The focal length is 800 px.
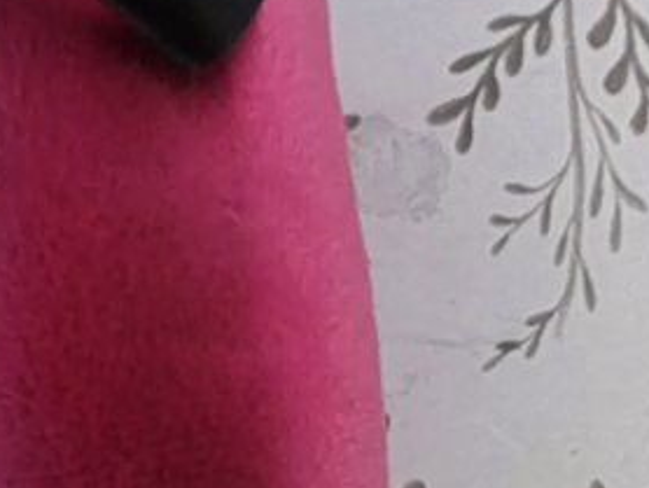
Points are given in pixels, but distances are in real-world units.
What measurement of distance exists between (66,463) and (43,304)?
0.02 meters

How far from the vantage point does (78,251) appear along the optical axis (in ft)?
0.25

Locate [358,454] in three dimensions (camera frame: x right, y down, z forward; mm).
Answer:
(4, 22, 83)

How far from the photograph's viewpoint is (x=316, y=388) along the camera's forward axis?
0.08 m

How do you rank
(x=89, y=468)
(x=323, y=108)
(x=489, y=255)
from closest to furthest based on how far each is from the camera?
(x=89, y=468) < (x=323, y=108) < (x=489, y=255)

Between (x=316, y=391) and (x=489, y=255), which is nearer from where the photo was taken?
(x=316, y=391)

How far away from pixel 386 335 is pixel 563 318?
0.084ft

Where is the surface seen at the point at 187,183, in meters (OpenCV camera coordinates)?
(-0.013, -0.006, 0.078)

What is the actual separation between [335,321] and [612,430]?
0.156ft

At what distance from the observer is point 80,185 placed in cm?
7.6

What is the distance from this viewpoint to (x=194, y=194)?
0.255ft

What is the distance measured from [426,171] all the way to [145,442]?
64 mm

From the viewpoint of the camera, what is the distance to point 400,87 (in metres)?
0.12

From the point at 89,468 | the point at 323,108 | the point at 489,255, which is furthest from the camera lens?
the point at 489,255

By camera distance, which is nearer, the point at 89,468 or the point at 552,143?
the point at 89,468

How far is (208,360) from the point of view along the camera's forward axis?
74 millimetres

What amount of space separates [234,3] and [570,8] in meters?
0.07

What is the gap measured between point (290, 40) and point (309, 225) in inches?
0.82

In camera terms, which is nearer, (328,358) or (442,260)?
(328,358)

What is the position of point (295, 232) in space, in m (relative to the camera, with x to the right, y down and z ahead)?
(-0.003, -0.001, 0.082)

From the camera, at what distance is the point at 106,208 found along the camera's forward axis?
7.6 centimetres

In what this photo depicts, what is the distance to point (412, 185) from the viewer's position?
0.12 meters

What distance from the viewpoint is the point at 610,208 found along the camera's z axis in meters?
0.11
